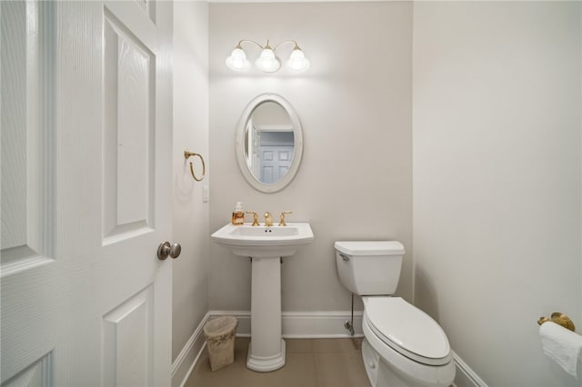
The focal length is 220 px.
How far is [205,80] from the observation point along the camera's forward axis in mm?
1611

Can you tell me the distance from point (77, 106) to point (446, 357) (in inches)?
53.5

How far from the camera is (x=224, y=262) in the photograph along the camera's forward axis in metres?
1.67

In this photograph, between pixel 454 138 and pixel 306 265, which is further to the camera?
pixel 306 265

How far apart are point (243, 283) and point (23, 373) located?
137cm

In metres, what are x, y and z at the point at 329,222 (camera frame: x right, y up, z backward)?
(0.29, -0.21, -1.66)

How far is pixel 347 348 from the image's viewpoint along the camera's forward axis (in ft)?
4.97

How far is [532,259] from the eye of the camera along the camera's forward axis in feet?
2.80

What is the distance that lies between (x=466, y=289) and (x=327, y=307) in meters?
0.88

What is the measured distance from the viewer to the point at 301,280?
1668 millimetres

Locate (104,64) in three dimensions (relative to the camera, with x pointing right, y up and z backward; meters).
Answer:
(-0.43, 0.30, -0.52)

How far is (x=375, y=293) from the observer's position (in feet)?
4.68

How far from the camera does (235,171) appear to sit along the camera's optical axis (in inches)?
66.2

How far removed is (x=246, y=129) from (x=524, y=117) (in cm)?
149

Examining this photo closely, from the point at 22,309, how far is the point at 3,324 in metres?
0.03

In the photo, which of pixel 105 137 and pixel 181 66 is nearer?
pixel 105 137

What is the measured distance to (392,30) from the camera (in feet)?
5.40

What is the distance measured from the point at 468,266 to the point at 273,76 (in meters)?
1.69

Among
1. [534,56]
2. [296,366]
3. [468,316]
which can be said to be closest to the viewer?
[534,56]

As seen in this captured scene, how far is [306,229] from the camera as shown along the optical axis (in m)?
1.46

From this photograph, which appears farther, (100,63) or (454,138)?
(454,138)

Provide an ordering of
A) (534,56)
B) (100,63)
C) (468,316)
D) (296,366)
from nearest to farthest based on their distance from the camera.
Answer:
(100,63), (534,56), (468,316), (296,366)

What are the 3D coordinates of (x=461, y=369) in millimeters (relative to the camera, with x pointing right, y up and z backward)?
(877, -905, -1154)
